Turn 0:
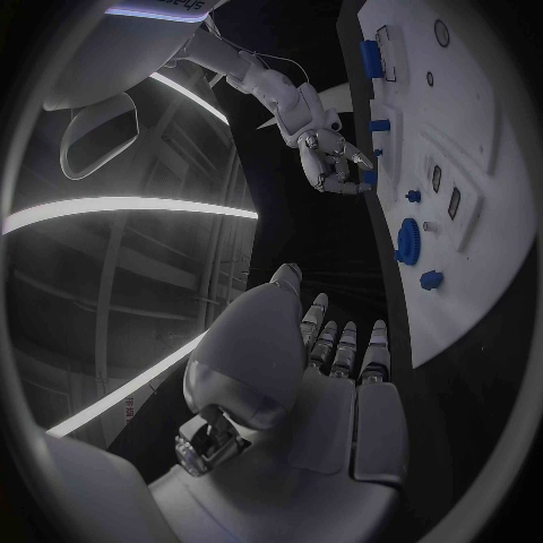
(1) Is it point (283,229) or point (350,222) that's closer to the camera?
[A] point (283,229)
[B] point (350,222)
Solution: B
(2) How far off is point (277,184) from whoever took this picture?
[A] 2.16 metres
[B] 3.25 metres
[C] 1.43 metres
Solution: C
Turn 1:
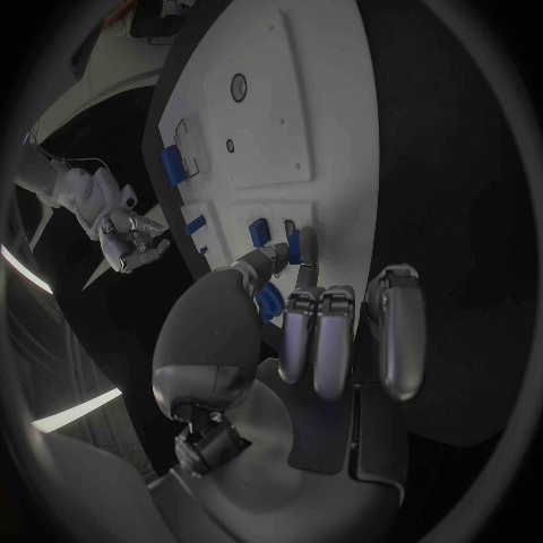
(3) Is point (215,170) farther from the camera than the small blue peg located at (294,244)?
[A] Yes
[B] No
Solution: A
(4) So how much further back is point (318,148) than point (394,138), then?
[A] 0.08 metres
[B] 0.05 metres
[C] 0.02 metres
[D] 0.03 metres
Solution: D
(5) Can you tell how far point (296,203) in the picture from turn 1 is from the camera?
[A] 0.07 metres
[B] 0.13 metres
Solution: B
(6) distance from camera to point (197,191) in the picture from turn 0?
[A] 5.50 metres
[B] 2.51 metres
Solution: B
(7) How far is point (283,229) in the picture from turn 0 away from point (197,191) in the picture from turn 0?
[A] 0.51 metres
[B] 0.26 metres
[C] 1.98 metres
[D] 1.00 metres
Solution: C
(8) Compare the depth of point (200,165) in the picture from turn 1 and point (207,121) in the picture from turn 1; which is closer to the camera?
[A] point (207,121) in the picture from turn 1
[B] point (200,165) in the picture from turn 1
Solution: A
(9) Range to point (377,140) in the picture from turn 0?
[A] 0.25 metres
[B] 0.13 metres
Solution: A
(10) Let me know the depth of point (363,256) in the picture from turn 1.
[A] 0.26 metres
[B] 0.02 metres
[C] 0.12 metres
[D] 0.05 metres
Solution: C
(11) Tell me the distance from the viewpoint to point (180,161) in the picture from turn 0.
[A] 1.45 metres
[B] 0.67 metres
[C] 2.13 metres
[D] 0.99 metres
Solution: C
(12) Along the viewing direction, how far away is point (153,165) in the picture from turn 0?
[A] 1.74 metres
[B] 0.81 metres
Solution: A
